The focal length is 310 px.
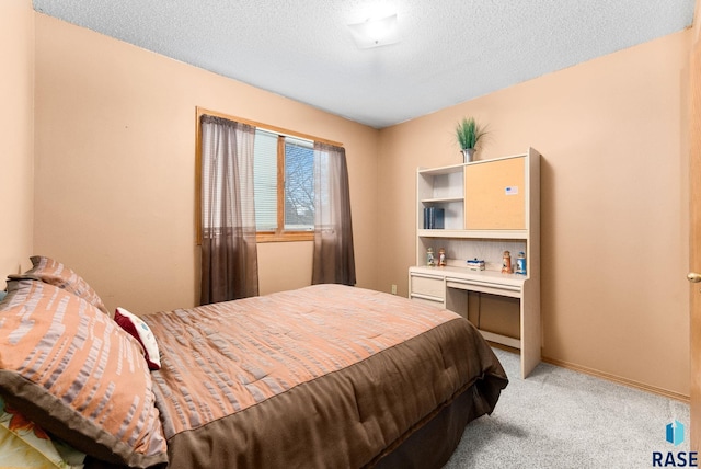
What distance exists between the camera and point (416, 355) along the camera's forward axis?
1.43 m

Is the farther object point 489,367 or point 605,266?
point 605,266

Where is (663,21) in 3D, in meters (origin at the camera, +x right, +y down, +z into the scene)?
(2.09, -1.42, 2.06)

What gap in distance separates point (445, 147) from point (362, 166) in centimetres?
109

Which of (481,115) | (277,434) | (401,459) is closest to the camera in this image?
(277,434)

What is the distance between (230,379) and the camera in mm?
1093

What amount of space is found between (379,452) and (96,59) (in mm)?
3054

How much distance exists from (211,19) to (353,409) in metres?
2.48

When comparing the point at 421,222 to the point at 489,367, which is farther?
the point at 421,222

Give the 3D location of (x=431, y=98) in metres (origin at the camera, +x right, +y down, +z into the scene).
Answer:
(0.85, -1.45, 3.27)

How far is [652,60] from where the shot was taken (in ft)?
7.36

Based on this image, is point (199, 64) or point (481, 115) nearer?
point (199, 64)

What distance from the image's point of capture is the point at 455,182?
346 cm

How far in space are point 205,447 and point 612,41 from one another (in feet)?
11.1

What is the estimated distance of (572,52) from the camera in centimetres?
242

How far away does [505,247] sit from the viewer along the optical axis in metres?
3.05

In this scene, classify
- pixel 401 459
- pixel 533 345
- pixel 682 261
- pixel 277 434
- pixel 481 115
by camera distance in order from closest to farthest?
1. pixel 277 434
2. pixel 401 459
3. pixel 682 261
4. pixel 533 345
5. pixel 481 115

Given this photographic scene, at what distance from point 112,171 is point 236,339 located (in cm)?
178

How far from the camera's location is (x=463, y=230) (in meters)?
3.05

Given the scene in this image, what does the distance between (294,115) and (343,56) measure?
1.03 meters

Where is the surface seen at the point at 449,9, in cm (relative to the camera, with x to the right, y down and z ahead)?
(63, -143, 196)

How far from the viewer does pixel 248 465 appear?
85 cm

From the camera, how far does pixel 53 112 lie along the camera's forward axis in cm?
209
